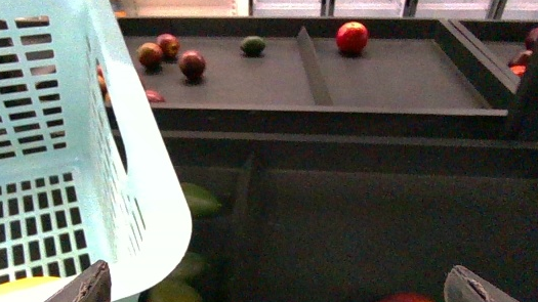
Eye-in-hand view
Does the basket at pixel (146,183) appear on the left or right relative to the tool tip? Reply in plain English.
Left, judging by the image.

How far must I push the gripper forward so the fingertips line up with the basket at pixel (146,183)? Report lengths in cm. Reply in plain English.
Around 10.7 cm forward.

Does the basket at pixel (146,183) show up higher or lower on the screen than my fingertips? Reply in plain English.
The basket at pixel (146,183) is higher in the camera image.

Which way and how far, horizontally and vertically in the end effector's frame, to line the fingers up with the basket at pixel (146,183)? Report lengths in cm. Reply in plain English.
Move the gripper 5.9 cm left and 3.4 cm down.

